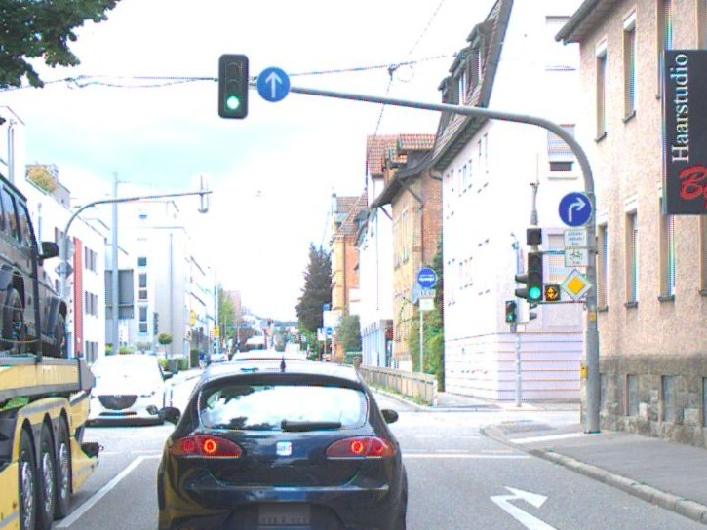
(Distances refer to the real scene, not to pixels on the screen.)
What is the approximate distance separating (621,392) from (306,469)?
18.0 metres

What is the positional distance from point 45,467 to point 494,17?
34123mm

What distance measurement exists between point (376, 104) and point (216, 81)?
2.83 metres

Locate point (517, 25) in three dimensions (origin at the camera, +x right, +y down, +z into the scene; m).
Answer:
(4.45, -6.20, 43.25)

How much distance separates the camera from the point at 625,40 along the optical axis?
89.4 feet

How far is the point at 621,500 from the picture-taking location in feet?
55.4

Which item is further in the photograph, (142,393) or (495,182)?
(495,182)

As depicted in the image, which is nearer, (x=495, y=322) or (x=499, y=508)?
(x=499, y=508)

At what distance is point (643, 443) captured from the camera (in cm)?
2331

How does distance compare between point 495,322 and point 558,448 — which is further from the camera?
point 495,322

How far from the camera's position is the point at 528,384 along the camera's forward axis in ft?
140

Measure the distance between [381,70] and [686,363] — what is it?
50.8 ft

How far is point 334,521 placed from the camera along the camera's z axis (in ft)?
32.0

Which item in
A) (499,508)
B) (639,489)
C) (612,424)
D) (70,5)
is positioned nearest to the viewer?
(499,508)

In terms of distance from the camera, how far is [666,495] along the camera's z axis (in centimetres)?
1626

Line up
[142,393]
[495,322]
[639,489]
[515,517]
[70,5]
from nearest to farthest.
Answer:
[515,517], [639,489], [70,5], [142,393], [495,322]

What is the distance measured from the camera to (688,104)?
794 inches

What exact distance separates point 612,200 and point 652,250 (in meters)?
3.17

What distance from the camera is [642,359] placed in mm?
25802

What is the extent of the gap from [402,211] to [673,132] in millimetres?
53631

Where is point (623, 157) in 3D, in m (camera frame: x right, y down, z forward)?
(4.67, -1.77, 27.45)

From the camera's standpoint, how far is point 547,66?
4329cm

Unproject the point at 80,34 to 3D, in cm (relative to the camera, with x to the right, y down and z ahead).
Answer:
(-296, -238, 1717)
